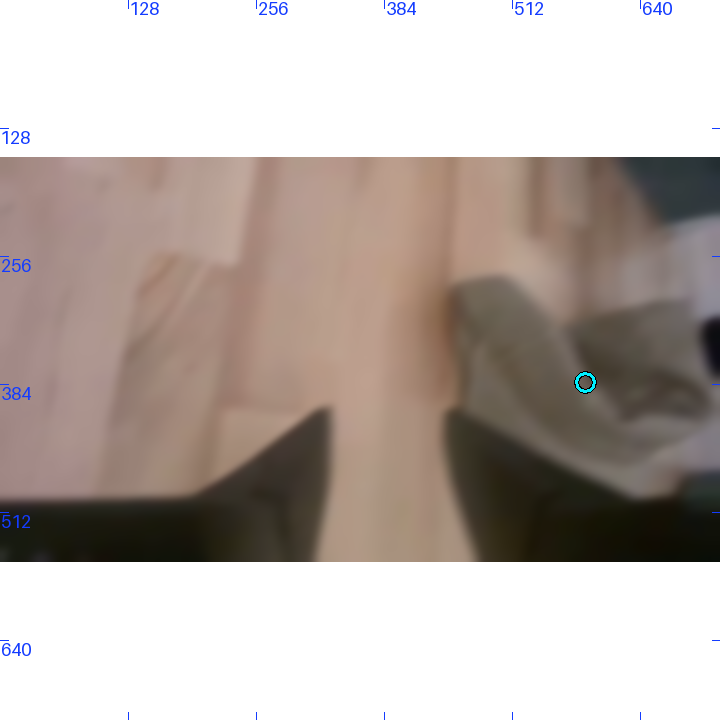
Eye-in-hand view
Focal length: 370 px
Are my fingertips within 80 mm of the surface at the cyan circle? No.
